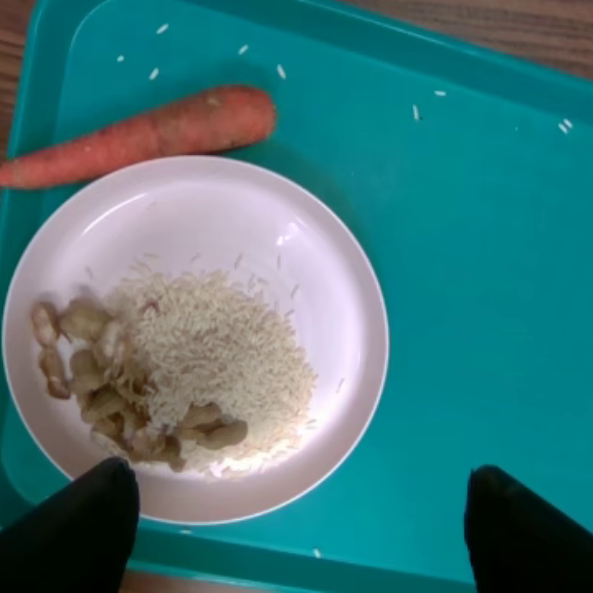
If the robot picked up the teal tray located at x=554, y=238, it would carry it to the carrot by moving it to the left in the frame.
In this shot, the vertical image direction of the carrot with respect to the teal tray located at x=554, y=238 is up.
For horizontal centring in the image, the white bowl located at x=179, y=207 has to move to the right.
